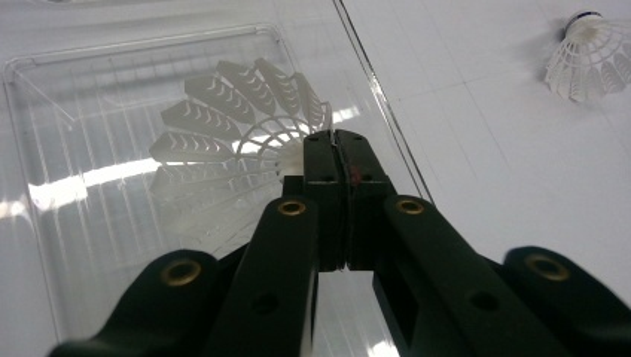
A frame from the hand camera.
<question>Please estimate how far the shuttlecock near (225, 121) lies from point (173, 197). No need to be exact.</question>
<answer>Around 2 in.</answer>
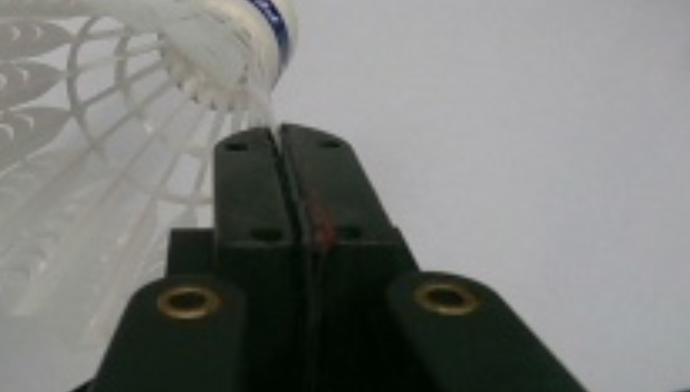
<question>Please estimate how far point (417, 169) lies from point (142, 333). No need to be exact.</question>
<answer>Around 7 in.</answer>
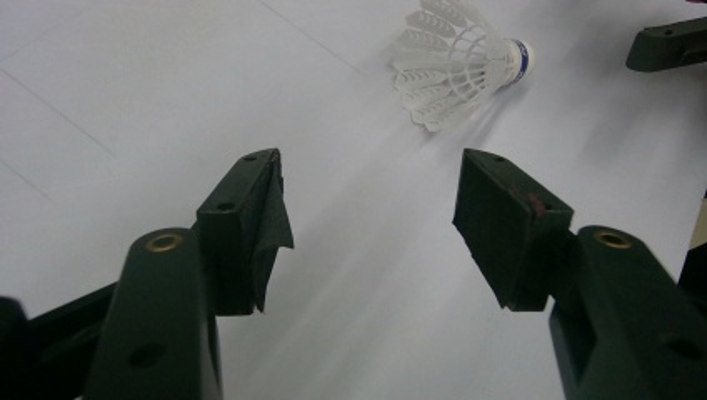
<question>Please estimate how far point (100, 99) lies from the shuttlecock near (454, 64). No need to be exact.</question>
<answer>Around 8 in.</answer>
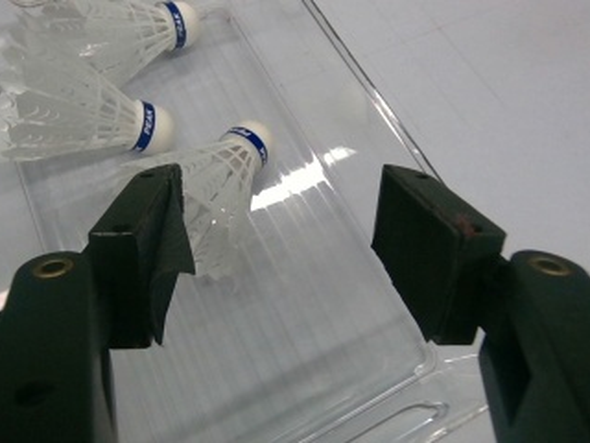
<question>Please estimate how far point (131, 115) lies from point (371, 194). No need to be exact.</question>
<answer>Around 5 in.</answer>
